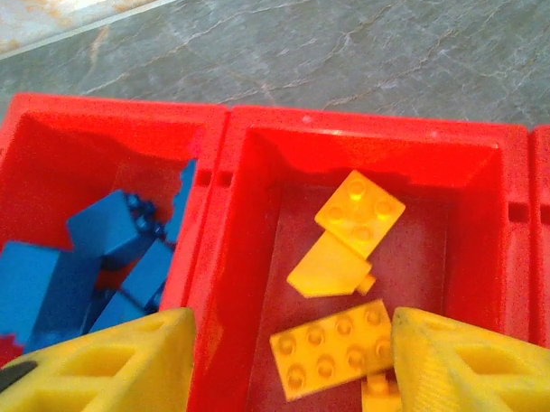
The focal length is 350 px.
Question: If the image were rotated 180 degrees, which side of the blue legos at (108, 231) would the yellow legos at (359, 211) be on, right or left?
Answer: Left.

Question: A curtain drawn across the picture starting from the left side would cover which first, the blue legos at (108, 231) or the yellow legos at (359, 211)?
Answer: The blue legos.

